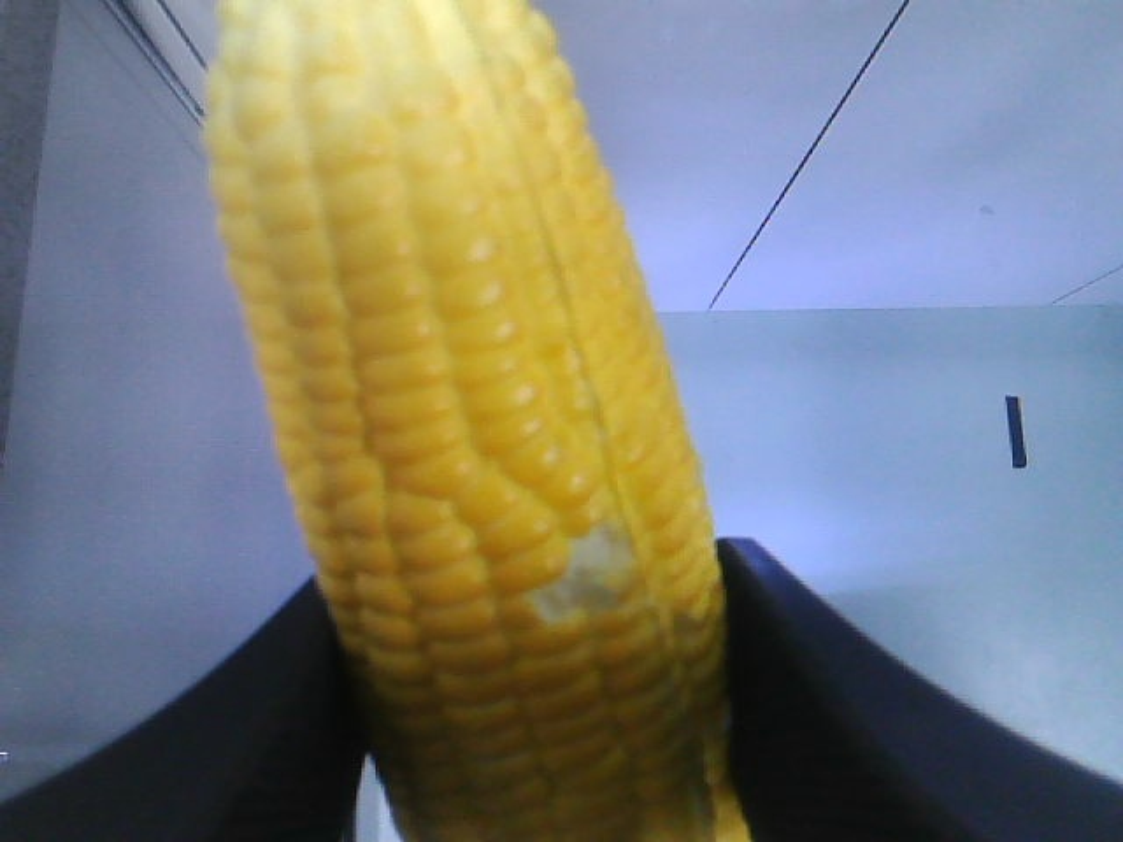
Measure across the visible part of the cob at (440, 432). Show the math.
Actual size ≈ 4.3 cm
Edges: (287, 477), (666, 367)
Apparent size = √((666 − 287)² + (477 − 367)²) = 395 px
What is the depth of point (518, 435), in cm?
8.5
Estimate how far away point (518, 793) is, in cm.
9.1
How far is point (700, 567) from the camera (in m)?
0.10
